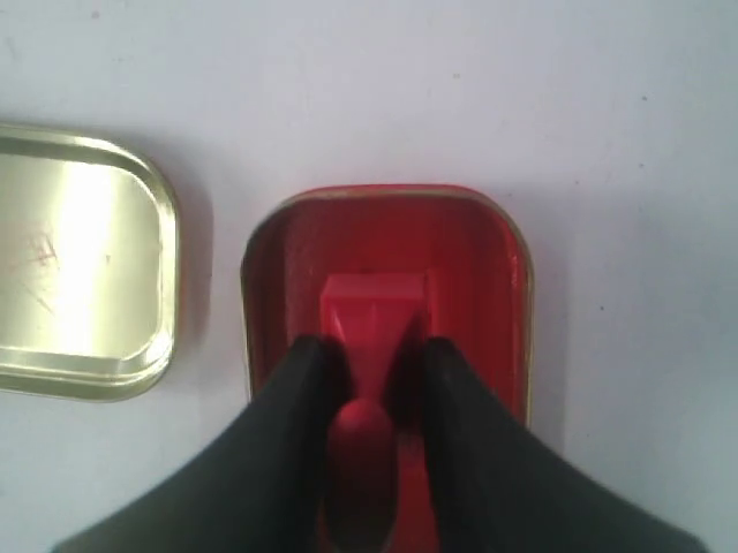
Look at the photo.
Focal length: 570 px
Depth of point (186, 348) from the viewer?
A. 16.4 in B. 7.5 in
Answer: B
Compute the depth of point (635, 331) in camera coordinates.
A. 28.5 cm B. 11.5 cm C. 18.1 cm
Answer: C
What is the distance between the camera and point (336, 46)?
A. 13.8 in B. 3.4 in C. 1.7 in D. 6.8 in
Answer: D
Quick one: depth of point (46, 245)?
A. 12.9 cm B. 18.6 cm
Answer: B
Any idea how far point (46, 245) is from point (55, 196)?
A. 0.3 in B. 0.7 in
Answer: B
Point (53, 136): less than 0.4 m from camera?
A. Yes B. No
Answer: A
